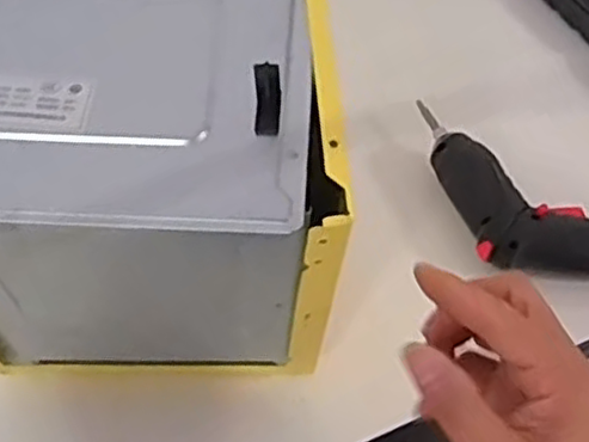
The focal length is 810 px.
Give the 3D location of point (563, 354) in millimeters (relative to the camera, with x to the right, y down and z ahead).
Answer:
(111, 55, 332)

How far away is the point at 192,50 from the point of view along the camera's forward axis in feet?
1.15

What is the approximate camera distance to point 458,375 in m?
0.33

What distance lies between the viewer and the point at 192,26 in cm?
35.7

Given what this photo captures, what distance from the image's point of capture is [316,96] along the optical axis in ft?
1.11

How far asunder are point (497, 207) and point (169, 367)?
241 mm

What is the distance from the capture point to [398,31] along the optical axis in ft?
2.42

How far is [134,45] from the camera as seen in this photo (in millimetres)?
351

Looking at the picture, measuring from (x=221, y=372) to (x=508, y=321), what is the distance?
0.20 meters

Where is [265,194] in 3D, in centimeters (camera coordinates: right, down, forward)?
(-1.1, -1.0, 31.7)

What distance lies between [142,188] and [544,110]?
460 millimetres

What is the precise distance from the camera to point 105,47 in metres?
0.35

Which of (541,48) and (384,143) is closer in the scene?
(384,143)

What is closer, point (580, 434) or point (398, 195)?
point (580, 434)

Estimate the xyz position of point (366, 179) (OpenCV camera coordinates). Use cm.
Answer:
(5.4, -3.1, 60.6)

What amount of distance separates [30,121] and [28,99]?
0.034ft

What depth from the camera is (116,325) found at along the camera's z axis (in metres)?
0.46

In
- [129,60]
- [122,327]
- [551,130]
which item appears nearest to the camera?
[129,60]

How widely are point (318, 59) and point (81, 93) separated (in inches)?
3.95

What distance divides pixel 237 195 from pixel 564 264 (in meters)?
0.30

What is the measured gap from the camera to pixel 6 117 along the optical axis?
13.06 inches

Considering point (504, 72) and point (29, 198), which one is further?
point (504, 72)

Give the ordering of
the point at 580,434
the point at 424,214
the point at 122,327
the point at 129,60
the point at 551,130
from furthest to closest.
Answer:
the point at 551,130, the point at 424,214, the point at 122,327, the point at 129,60, the point at 580,434
